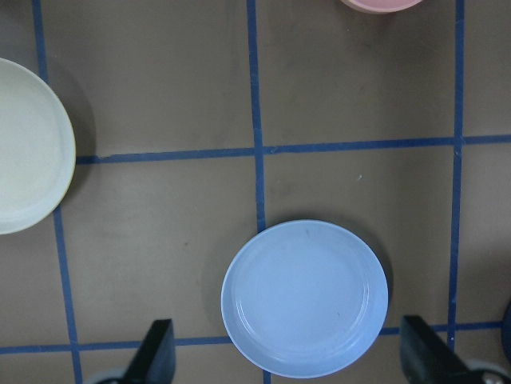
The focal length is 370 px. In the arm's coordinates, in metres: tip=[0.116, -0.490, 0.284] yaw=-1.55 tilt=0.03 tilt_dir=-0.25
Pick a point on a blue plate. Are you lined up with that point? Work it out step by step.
Blue plate: pixel (306, 294)
Spot straight below the gripper: (266, 218)
Offset right in the picture ≈ 0.049 m
Offset up in the picture ≈ -0.096 m
Picture right, in the arm's axes = (cos(yaw), sin(yaw)) = (cos(-1.55), sin(-1.55)) = (0.021, -1.000)
Picture up, in the arm's axes = (-sin(yaw), cos(yaw)) = (1.000, 0.021)
Move = offset right × picture right + offset up × picture up = 0.049 × (0.021, -1.000) + (-0.096) × (1.000, 0.021) = (-0.095, -0.051) m
New position = tip + move = (0.116, -0.490) + (-0.095, -0.051) = (0.021, -0.541) m
Length of the move = √((-0.095)² + (-0.051)²) = 0.108 m
Lined up (within 0.02 m)? 0.108 ≥ 0.02, so no
